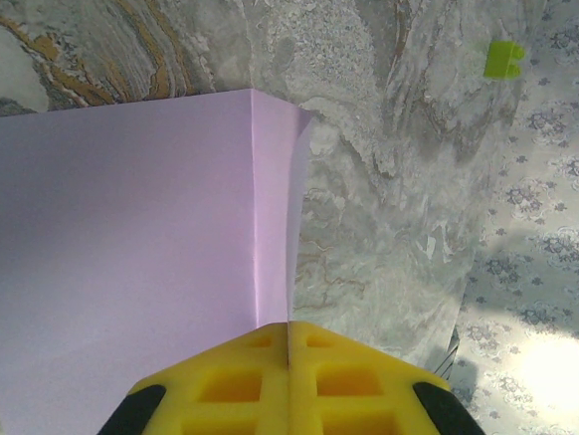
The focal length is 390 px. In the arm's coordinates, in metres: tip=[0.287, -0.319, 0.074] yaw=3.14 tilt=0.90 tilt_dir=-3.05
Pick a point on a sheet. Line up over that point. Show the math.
Sheet: pixel (107, 256)
Spot straight below the gripper: (151, 266)
Offset right in the picture ≈ -0.013 m
Offset up in the picture ≈ 0.010 m
Picture right, in the arm's axes = (cos(yaw), sin(yaw)) = (cos(3.14), sin(3.14)) = (-1.000, 0.002)
Picture up, in the arm's axes = (-sin(yaw), cos(yaw)) = (-0.002, -1.000)
Move = offset right × picture right + offset up × picture up = -0.013 × (-1.000, 0.002) + 0.010 × (-0.002, -1.000) = (0.013, -0.010) m
New position = tip + move = (0.287, -0.319) + (0.013, -0.010) = (0.300, -0.329) m
Length of the move = √(0.013² + (-0.010)²) = 0.016 m
Lined up before the move (within 0.02 m)? 0.016 < 0.02, so yes
